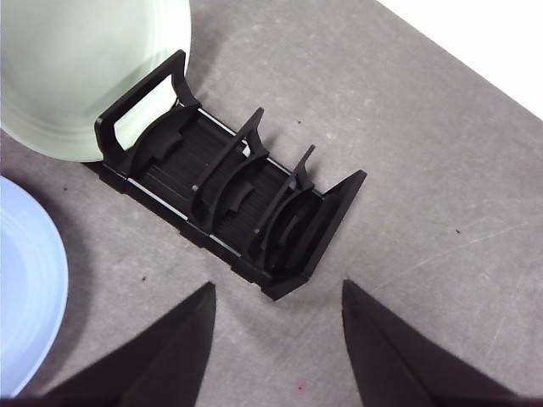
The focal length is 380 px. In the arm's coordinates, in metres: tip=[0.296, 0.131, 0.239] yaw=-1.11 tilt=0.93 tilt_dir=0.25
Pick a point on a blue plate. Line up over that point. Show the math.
Blue plate: at (32, 262)
Spot straight below the gripper: (203, 373)
Gap right in the picture: about -0.135 m
Gap up in the picture: about 0.067 m
Picture right, in the arm's axes = (cos(yaw), sin(yaw)) = (cos(-1.11), sin(-1.11)) = (0.445, -0.896)
Picture up, in the arm's axes = (-sin(yaw), cos(yaw)) = (0.896, 0.445)
Move = gap right * picture right + gap up * picture up = -0.135 * (0.445, -0.896) + 0.067 * (0.896, 0.445) = (0.000, 0.151) m
Target = tip + move = (0.296, 0.131) + (0.000, 0.151) = (0.296, 0.282) m
Length of the move = sqrt(0.000^2 + 0.151^2) = 0.151 m
Lined up to begin with (within 0.02 m)? 0.151 >= 0.02, so no
